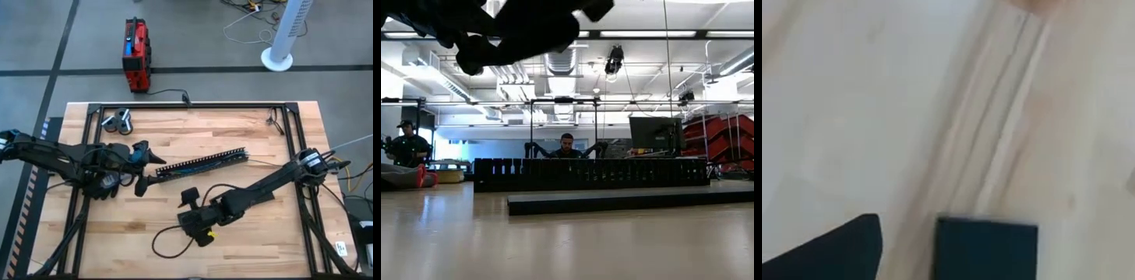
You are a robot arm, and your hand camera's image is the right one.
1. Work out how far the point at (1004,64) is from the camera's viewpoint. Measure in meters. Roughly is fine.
Close to 0.24 m.
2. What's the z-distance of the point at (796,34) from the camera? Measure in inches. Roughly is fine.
Its depth is about 9 in.
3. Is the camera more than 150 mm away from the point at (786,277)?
no
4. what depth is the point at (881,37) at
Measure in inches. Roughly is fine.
9 in.
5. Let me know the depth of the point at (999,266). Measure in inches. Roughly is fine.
About 8 in from the camera.
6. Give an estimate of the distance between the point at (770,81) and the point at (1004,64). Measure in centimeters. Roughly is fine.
Around 12 cm.
